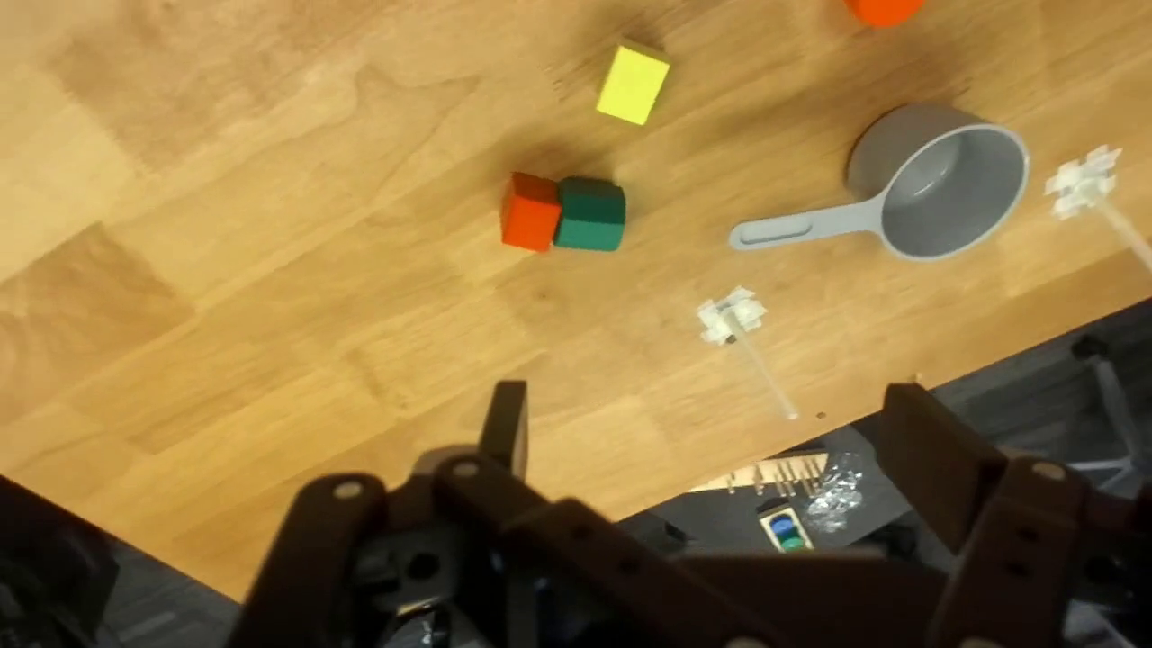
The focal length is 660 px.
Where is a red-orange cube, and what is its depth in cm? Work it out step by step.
Pixel: (529, 217)
Edges: (522, 247), (540, 179)
Span in pixels = sqrt((540 - 522)**2 + (247 - 179)**2) = 70 px
Real span ~ 4.2 cm
Distance from the camera = focal length * real span / span in pixels = 660 * 4.2 / 70 = 39.6 cm
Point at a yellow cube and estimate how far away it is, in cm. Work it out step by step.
Pixel: (637, 73)
Edges: (608, 73), (658, 92)
Span in pixels = sqrt((658 - 608)**2 + (92 - 73)**2) = 53 px
Real span ~ 2.8 cm
Distance from the camera = focal length * real span / span in pixels = 660 * 2.8 / 53 = 34.9 cm
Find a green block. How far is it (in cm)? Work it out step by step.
Pixel: (589, 230)
Edges: (587, 248), (594, 179)
Span in pixels = sqrt((594 - 587)**2 + (248 - 179)**2) = 69 px
Real span ~ 4.2 cm
Distance from the camera = focal length * real span / span in pixels = 660 * 4.2 / 69 = 40.2 cm
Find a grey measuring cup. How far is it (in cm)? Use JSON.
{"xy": [938, 165], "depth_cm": 42.5}
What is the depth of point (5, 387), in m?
0.44
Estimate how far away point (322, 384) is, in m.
0.48
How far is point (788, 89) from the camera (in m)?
0.39
